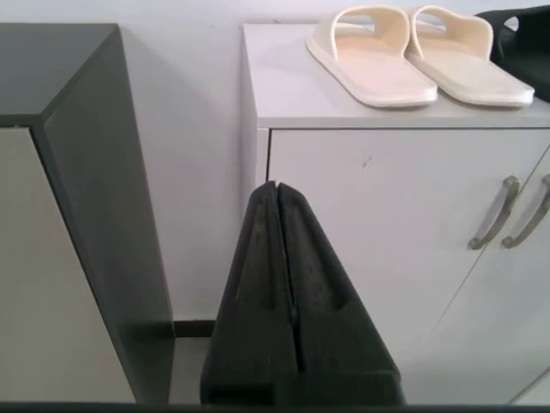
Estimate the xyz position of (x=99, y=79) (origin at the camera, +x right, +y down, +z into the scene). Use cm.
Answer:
(-17.4, -12.5, 35.7)

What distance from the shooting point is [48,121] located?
0.253m

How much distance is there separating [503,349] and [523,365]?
2.90 inches

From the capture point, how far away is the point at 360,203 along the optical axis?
0.313 meters

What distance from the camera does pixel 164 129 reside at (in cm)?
52.0

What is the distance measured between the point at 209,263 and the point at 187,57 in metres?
0.378

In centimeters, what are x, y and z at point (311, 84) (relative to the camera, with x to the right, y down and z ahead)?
(2.8, -9.8, 30.4)

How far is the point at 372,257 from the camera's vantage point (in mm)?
358

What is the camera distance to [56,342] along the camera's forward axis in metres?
0.406

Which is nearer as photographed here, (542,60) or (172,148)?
(542,60)

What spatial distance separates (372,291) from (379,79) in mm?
211

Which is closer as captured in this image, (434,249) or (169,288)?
(434,249)

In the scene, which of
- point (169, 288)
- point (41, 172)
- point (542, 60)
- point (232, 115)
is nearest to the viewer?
point (41, 172)

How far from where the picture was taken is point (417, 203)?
0.320 meters

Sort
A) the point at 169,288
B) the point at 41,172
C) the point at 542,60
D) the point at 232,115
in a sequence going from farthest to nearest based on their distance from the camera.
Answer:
the point at 169,288 > the point at 232,115 > the point at 542,60 > the point at 41,172

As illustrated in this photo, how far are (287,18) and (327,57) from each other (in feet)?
0.505

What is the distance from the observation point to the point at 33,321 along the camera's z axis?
379 millimetres

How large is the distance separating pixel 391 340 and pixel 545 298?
171mm

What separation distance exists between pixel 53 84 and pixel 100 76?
3.35 inches

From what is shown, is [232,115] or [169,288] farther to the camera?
[169,288]

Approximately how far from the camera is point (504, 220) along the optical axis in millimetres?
335

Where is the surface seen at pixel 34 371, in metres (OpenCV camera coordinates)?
(-0.302, 0.207, 0.442)

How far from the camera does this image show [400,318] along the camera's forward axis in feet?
1.406
